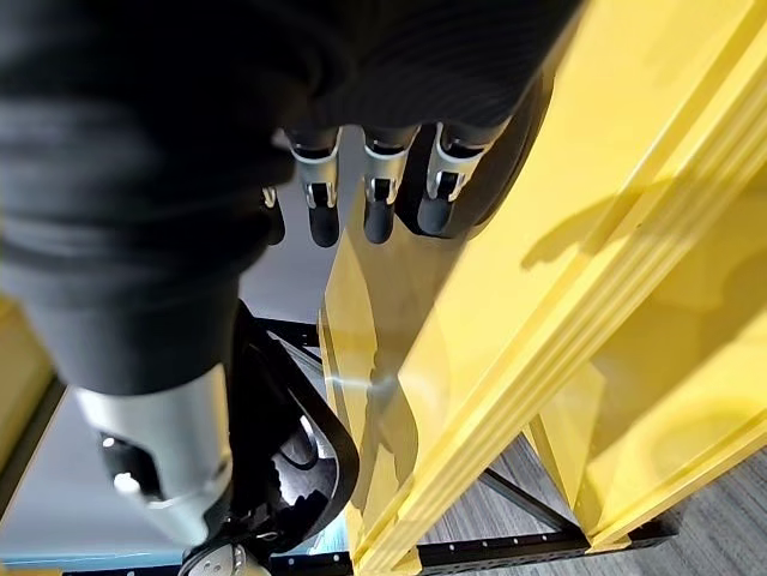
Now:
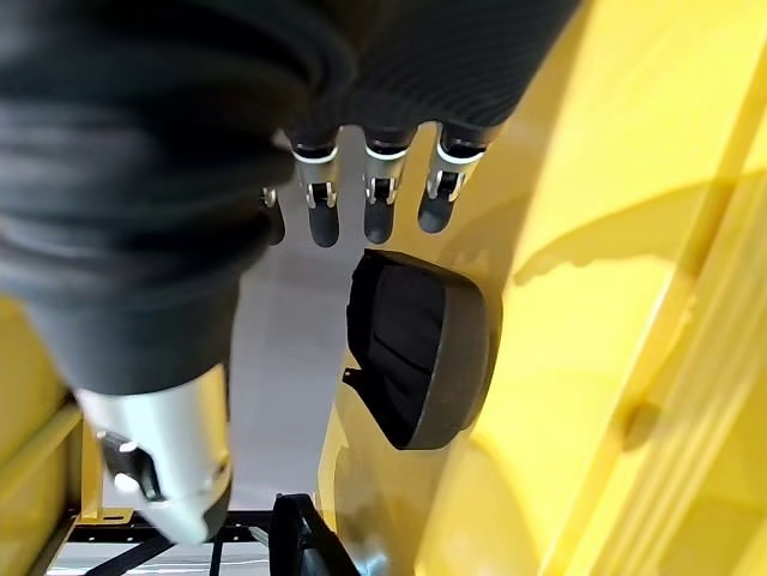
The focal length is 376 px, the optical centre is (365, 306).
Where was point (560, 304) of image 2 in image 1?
[608, 92]
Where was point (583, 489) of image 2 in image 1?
[581, 263]
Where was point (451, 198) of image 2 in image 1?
on the gripper
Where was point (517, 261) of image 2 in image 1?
[572, 47]
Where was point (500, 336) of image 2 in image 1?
[534, 136]
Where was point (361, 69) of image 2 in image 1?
on the gripper
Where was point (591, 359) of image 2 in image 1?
[625, 146]
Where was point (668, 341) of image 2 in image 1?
[706, 122]
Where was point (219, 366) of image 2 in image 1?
on the gripper
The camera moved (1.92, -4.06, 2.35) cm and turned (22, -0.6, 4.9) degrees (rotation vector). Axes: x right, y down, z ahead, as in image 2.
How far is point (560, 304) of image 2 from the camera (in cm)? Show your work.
Match in image 1: (608, 92)
Lens distortion: small
Without the rotation = (608, 92) rotated by (-22, 0.6, -4.9) degrees = (570, 238)
Parallax in y = 238 − 304 = -66 px
Pixels from centre = 238 − 306 = -68 px
Depth = (focal length × move down − pixels from centre × move ahead) / parallax = (376 × (-4.06) − (-68) × 2.35) / (-66) = (-1526.56 − (-159.8)) / (-66) = -1366.76 / (-66) = 20.7 cm
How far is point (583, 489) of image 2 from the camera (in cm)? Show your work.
Match in image 1: (581, 263)
Lens distortion: small
Without the rotation = (581, 263) rotated by (-22, 0.6, -4.9) degrees = (593, 391)
Parallax in y = 391 − 489 = -98 px
Pixels from centre = 391 − 306 = 85 px
Depth = (focal length × move down − pixels from centre × move ahead) / parallax = (376 × (-4.06) − 85 × 2.35) / (-98) = (-1526.56 − 199.75) / (-98) = -1726.31 / (-98) = 17.6 cm
